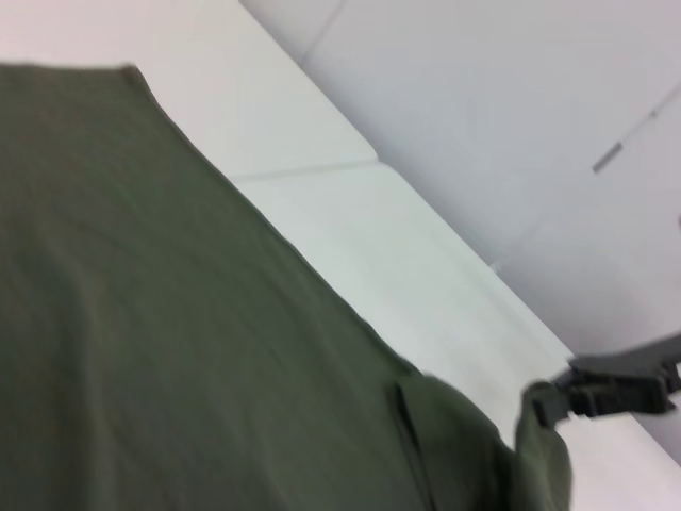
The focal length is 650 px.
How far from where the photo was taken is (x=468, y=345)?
645mm

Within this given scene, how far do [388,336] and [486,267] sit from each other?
11.72 inches

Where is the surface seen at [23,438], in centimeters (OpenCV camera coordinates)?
(-14.4, 8.3, 30.4)

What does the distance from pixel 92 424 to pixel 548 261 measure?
2.145 ft

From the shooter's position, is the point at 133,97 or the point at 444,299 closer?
the point at 133,97

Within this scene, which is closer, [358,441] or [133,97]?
[358,441]

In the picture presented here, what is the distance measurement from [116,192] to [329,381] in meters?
0.203

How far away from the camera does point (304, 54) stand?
0.942 m

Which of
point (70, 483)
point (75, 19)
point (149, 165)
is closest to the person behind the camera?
point (70, 483)

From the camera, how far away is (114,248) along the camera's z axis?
0.425 meters

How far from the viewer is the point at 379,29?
0.881m

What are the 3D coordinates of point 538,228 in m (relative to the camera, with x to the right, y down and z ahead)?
(0.264, -0.041, 0.839)

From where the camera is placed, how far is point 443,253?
2.514 ft

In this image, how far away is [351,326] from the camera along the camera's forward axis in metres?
0.514

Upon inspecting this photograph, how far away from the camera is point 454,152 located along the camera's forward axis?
2.852 ft

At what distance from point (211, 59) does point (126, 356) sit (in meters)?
0.469

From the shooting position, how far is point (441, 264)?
74.0cm

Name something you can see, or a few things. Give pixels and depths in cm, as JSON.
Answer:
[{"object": "shirt", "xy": [160, 318], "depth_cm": 40.8}]
